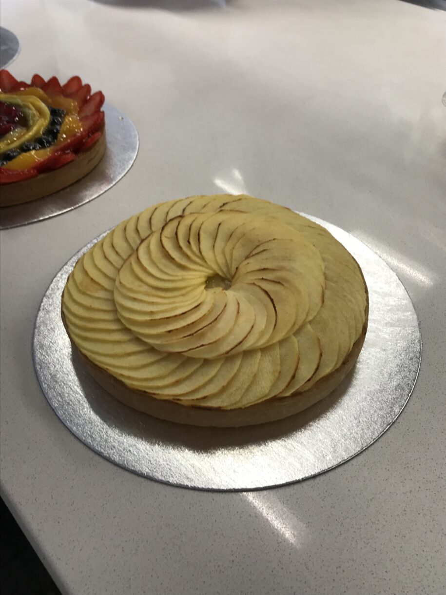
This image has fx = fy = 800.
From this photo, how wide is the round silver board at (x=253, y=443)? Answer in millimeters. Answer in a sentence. The true width of the round silver board at (x=253, y=443) is 256mm.
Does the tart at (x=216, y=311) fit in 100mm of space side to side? no
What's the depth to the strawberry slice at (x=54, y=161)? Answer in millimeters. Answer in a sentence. The picture puts the strawberry slice at (x=54, y=161) at a depth of 760mm.
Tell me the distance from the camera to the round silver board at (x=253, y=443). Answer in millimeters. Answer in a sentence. Along the camera's viewing axis, the round silver board at (x=253, y=443) is 565mm out.
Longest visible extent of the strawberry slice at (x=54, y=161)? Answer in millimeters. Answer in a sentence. The longest measurement of the strawberry slice at (x=54, y=161) is around 40mm.
